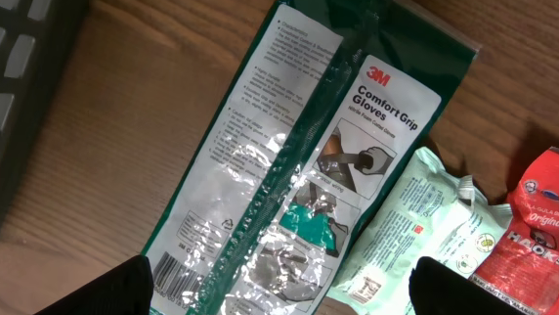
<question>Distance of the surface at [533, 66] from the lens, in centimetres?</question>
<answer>approx. 22.2 cm</answer>
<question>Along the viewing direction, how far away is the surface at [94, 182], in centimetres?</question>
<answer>approx. 24.4 cm</answer>
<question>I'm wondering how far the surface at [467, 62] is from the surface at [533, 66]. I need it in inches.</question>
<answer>approx. 1.9 in</answer>
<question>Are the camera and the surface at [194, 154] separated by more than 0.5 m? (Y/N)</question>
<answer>N</answer>
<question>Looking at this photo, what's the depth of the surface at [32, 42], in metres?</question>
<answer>approx. 0.187 m</answer>
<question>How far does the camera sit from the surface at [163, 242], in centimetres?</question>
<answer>approx. 23.6 cm</answer>
